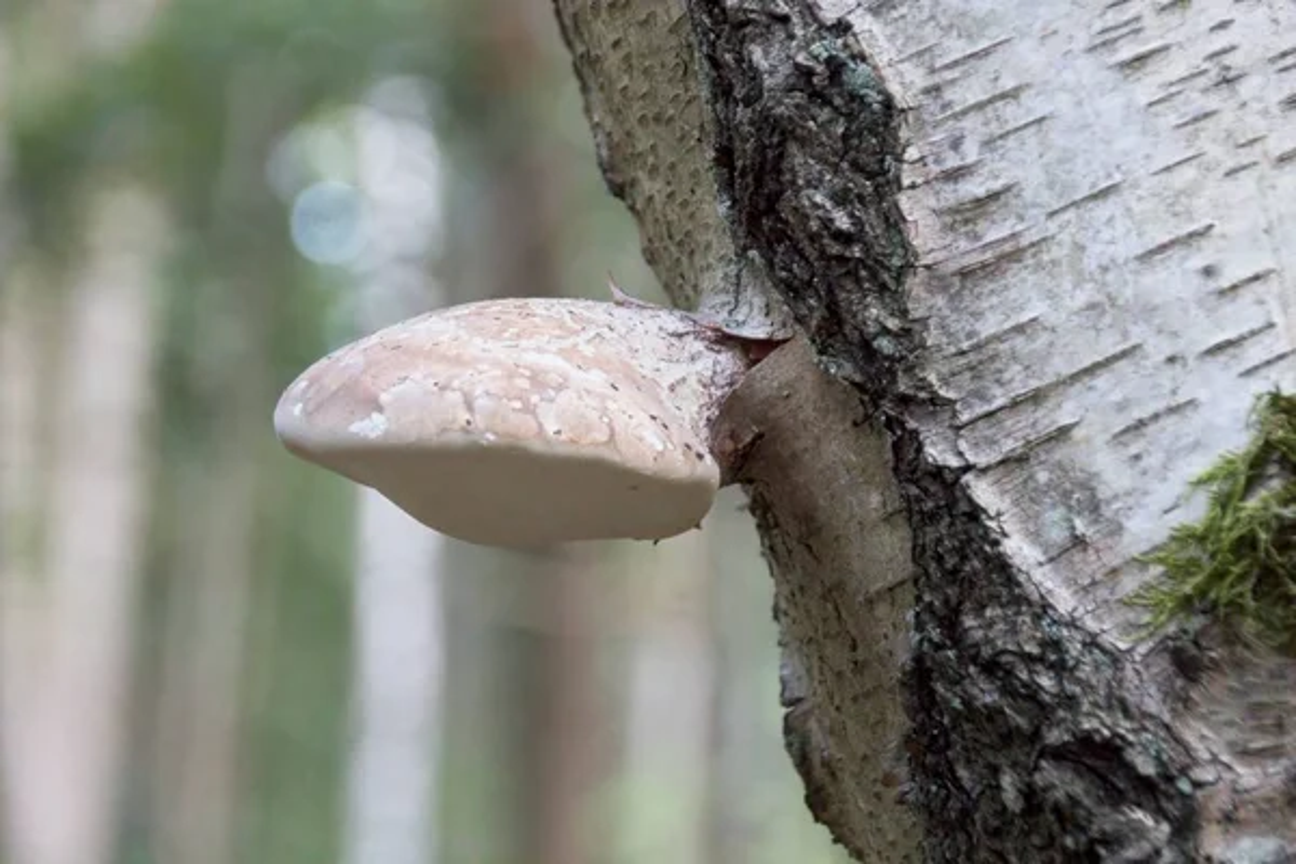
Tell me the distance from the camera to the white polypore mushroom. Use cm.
47.6 cm
